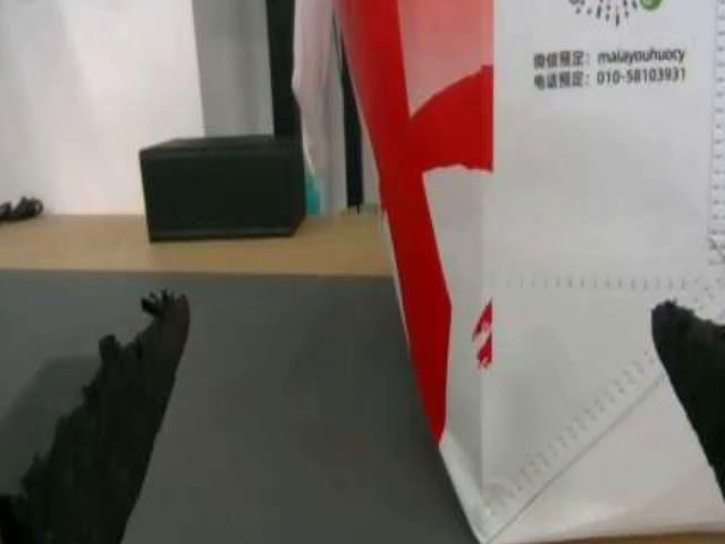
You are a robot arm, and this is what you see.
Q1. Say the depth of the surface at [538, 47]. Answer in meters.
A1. around 0.217 meters

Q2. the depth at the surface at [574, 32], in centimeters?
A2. around 21.4 centimeters

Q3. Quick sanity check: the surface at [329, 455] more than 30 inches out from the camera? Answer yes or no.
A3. no

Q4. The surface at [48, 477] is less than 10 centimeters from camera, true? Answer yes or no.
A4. yes

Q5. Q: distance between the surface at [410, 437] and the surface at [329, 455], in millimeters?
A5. around 50 millimeters

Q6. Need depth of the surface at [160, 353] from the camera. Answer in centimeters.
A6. around 11.0 centimeters

